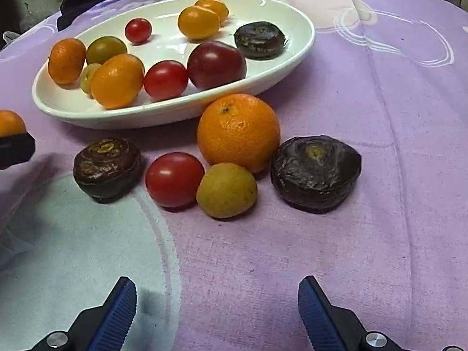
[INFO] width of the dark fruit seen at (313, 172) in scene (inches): 1.7
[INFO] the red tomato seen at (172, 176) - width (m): 0.027
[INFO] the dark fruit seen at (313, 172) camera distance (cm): 13.5
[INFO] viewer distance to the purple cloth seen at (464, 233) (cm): 11.9
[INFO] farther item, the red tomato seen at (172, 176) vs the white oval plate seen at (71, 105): white oval plate
